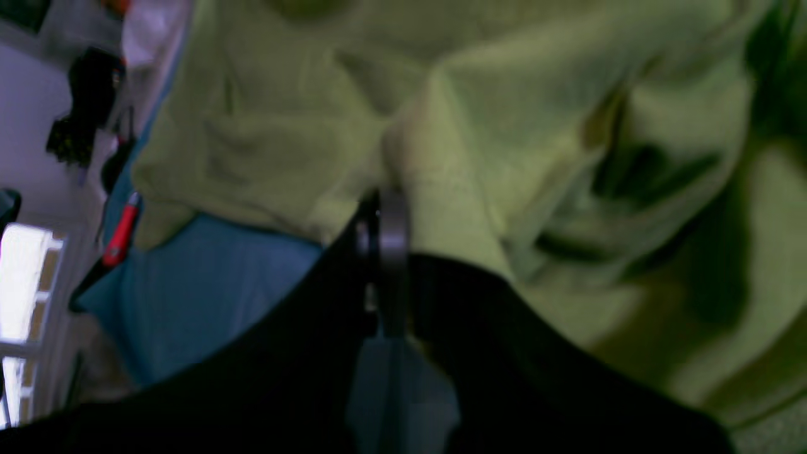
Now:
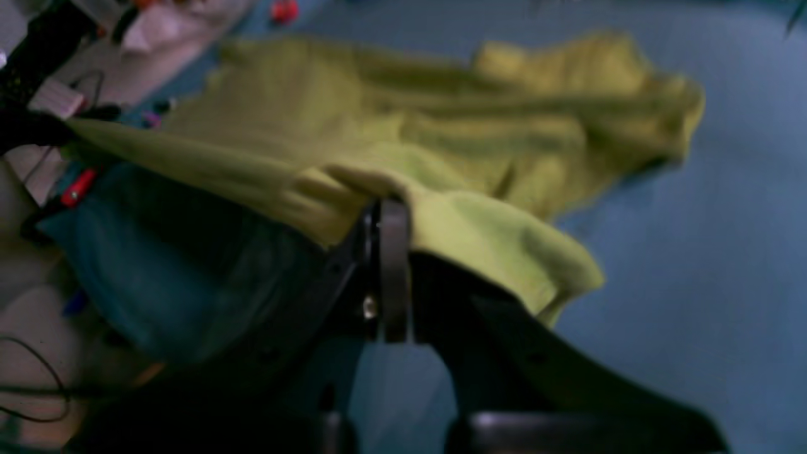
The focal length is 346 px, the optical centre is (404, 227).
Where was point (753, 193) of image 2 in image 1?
out of view
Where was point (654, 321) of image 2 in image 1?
out of view
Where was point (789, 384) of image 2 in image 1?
out of view
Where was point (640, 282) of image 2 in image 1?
out of view
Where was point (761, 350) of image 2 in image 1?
out of view
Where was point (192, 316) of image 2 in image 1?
hidden
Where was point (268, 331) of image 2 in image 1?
on the gripper
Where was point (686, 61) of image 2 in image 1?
out of view
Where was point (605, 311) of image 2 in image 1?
out of view
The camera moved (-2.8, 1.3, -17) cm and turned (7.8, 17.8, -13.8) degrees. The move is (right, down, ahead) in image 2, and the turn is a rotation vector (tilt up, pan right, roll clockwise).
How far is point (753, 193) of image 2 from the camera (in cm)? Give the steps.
In image 1: out of view, so can't triangulate
Depth by eye: about 23.7 cm
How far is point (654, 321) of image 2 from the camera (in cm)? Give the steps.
In image 1: out of view, so can't triangulate
Depth by eye: about 21.9 cm
